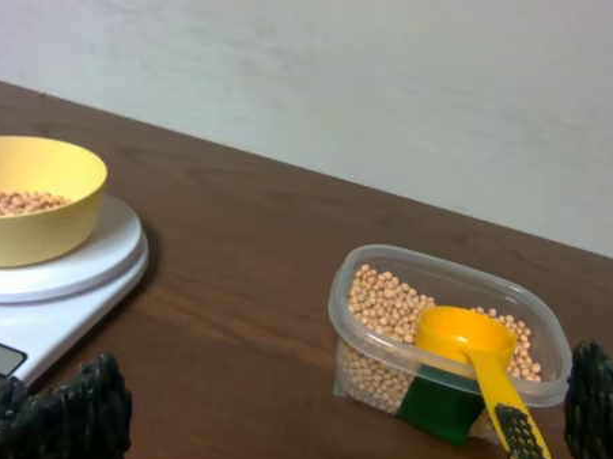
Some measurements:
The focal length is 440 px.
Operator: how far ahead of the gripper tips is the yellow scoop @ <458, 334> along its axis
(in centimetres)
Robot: 17.6 centimetres
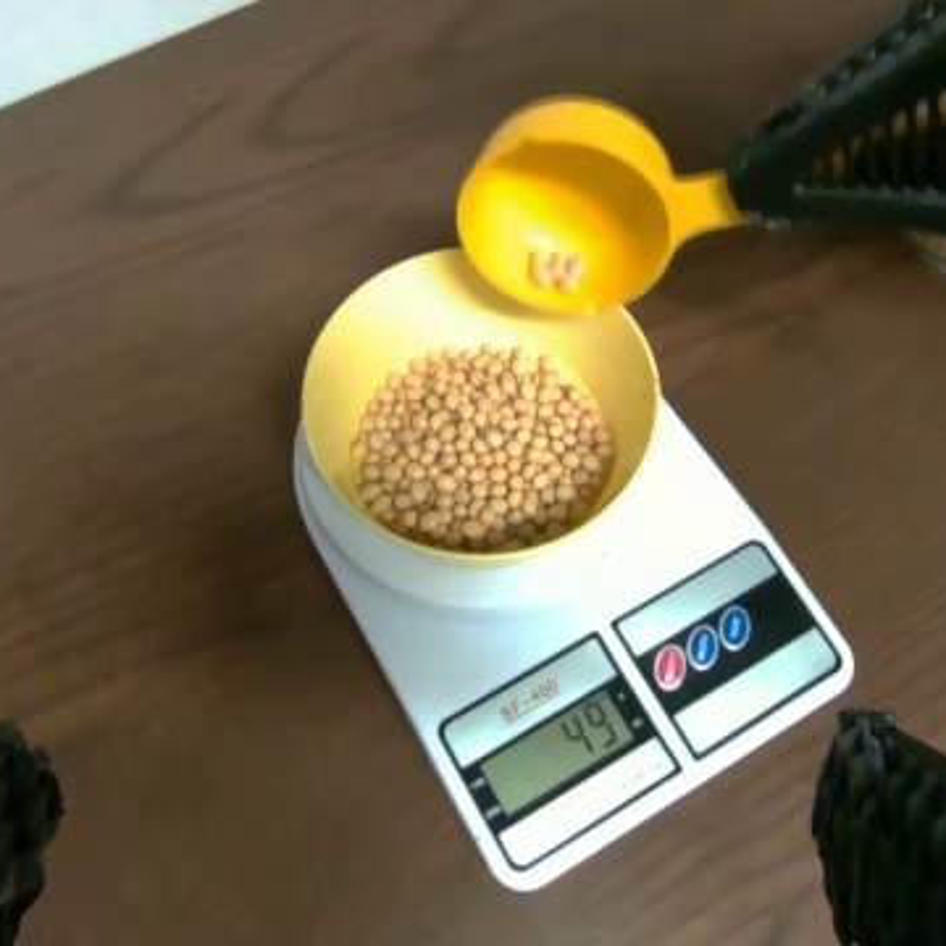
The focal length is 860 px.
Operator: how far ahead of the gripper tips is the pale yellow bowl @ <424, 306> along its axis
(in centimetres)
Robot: 24.5 centimetres
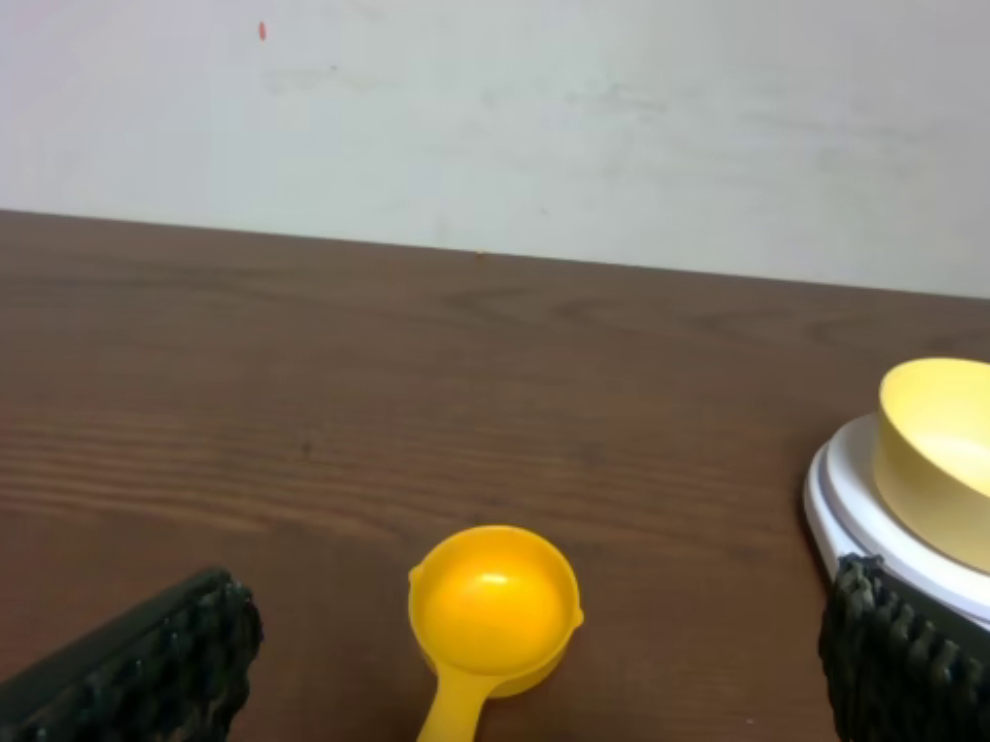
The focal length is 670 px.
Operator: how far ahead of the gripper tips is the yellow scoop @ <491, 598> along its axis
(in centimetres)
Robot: 14.0 centimetres
